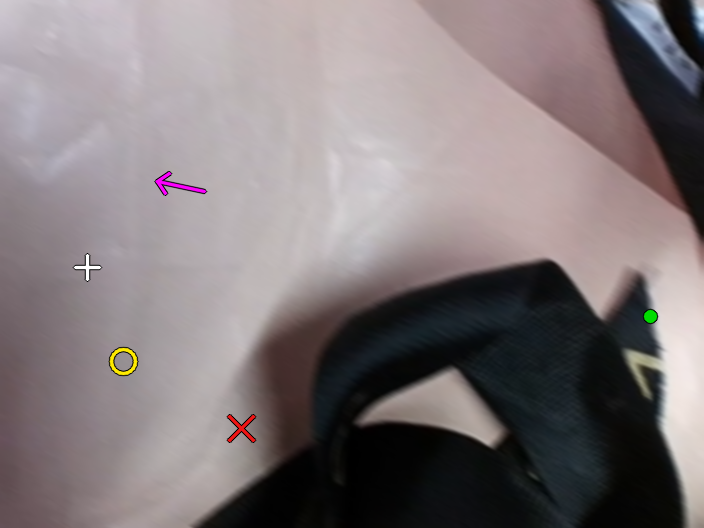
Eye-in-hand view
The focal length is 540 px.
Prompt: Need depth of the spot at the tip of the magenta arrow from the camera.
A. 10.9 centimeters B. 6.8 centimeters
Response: A. 10.9 centimeters

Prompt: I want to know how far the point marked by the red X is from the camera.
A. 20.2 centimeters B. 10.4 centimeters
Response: B. 10.4 centimeters

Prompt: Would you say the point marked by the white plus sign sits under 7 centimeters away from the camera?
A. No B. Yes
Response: A. No

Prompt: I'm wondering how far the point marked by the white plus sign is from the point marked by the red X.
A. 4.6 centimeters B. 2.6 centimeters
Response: A. 4.6 centimeters

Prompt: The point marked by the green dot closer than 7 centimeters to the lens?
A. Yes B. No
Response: B. No

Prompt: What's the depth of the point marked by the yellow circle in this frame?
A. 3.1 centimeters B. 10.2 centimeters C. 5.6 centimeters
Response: B. 10.2 centimeters

